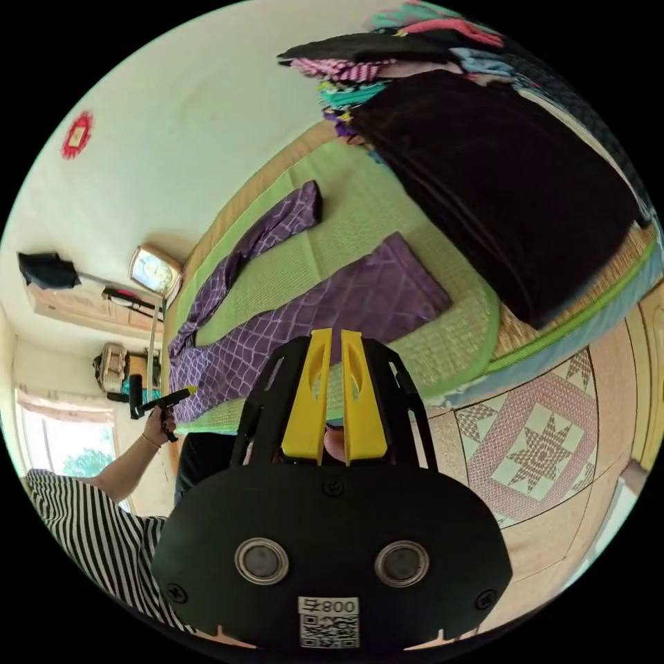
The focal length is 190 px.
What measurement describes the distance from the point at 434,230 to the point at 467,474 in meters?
0.683

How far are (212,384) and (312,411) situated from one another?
0.428 m

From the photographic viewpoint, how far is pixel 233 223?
53.5 centimetres

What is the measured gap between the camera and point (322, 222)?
30.1 cm

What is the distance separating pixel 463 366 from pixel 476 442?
1.712 ft

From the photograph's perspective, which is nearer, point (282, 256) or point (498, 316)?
point (498, 316)

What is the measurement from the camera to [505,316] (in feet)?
0.457

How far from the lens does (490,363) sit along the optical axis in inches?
5.52

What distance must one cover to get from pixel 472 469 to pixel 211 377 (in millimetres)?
793

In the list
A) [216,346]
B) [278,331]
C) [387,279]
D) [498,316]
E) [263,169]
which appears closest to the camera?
[498,316]

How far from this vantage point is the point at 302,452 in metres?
0.059

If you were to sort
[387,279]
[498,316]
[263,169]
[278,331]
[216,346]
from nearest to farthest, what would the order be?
1. [498,316]
2. [387,279]
3. [278,331]
4. [216,346]
5. [263,169]

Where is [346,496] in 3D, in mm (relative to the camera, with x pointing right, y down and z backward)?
(3, 43, -42)

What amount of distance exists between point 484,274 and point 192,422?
0.713 meters

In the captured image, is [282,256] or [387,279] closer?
[387,279]

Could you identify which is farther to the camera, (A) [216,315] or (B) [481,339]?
(A) [216,315]

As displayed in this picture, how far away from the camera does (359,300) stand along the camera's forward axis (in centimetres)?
22.9

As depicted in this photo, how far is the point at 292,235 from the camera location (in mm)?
336

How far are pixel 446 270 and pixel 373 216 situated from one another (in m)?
0.140

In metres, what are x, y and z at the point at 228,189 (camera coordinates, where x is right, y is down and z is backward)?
(-0.432, -0.609, -0.589)

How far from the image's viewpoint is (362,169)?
28.0 centimetres

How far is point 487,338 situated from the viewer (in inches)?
5.75

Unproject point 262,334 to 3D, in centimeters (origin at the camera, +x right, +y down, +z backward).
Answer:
(-11.7, -0.7, -30.5)
